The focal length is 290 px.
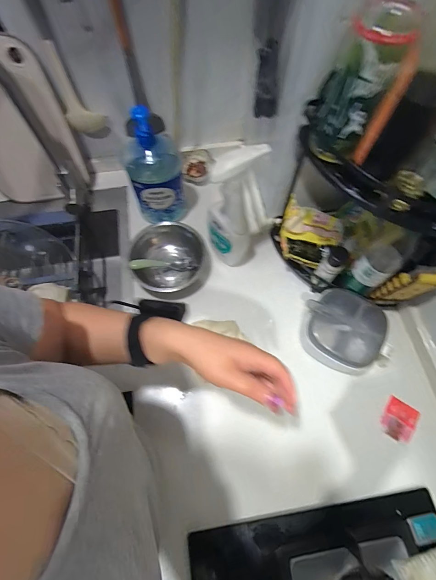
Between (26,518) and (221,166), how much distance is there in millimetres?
429

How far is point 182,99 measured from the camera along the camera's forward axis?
777 mm

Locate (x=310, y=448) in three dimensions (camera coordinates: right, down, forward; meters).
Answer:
(0.169, 0.288, 0.523)

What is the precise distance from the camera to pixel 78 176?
2.240 feet

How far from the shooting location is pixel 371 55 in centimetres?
29.0

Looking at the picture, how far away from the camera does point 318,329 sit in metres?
0.555

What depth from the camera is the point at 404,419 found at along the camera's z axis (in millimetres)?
542

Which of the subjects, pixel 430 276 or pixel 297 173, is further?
pixel 297 173

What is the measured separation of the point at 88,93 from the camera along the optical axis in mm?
766

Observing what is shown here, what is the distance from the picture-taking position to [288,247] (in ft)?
1.915

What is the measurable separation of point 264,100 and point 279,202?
0.189 metres

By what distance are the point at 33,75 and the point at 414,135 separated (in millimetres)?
629

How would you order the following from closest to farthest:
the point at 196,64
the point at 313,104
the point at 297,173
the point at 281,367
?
1. the point at 281,367
2. the point at 313,104
3. the point at 297,173
4. the point at 196,64

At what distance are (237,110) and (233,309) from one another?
597 mm

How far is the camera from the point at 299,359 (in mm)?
577

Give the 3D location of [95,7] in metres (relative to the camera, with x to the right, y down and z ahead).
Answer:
(-0.174, -0.401, 0.408)

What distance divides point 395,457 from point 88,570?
536 mm

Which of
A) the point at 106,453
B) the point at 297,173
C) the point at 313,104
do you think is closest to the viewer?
the point at 106,453

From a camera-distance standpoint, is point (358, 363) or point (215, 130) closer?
point (358, 363)

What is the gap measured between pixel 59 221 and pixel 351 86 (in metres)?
0.633

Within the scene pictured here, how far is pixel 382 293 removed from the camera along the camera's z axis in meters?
0.560

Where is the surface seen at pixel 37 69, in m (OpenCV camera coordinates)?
(-0.321, -0.394, 0.514)
